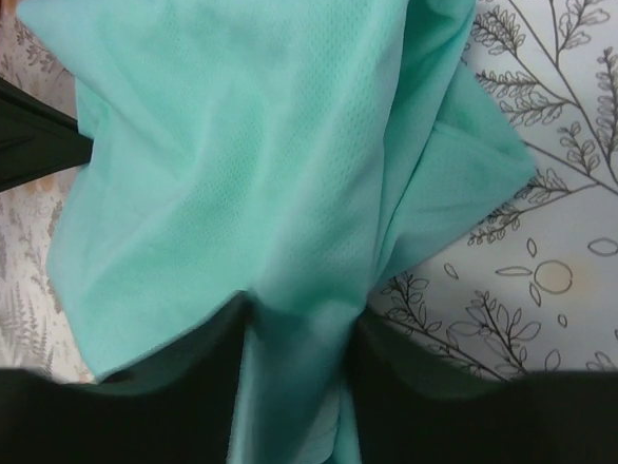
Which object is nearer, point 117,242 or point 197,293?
point 197,293

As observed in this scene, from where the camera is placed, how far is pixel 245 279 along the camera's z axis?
0.492ft

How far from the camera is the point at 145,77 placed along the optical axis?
0.568 ft

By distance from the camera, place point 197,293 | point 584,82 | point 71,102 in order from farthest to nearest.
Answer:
point 71,102 > point 197,293 > point 584,82

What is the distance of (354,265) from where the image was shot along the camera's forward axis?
0.119m

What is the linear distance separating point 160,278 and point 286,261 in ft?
0.264

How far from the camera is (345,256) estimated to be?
0.117 m

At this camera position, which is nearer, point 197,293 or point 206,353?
point 206,353

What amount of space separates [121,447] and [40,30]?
22.7 cm

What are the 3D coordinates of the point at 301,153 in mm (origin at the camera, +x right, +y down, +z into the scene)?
(-2, -24, 127)

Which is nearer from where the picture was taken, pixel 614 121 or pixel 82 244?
pixel 614 121

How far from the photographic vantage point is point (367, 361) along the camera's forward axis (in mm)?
87

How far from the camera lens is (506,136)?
11.7 cm

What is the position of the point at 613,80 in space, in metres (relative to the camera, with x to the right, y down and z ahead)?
(0.075, -0.037, 0.104)

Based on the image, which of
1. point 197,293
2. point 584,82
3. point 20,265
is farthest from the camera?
point 20,265

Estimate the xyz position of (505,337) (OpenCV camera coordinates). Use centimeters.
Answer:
(5.7, 3.1, 12.0)

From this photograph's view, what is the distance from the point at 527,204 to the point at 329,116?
0.197ft

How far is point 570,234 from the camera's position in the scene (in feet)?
0.360

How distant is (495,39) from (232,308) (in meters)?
0.108

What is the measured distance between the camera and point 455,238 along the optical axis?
0.127m

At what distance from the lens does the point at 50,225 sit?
32.9 centimetres

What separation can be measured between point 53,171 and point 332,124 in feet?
0.689
